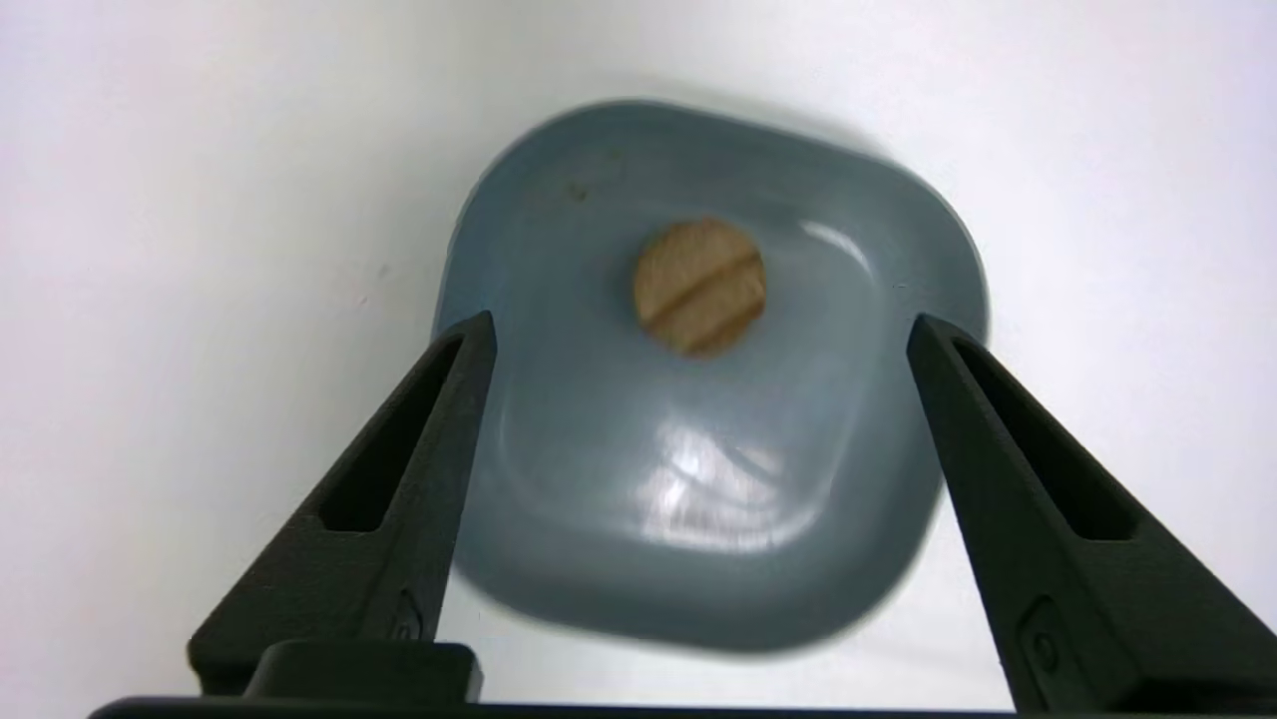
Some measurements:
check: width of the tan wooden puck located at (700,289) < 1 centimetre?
No.

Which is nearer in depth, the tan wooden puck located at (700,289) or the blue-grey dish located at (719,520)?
tan wooden puck

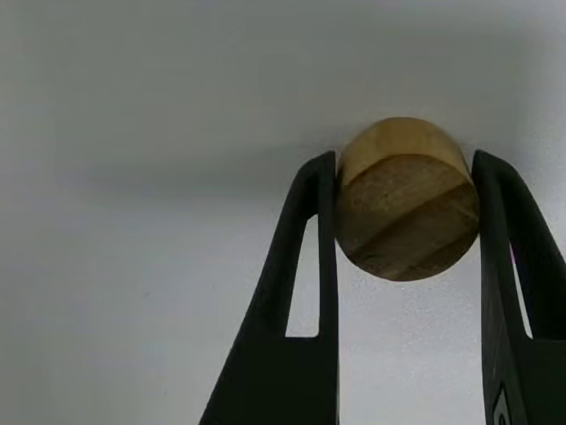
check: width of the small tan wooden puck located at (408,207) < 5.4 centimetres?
Yes.

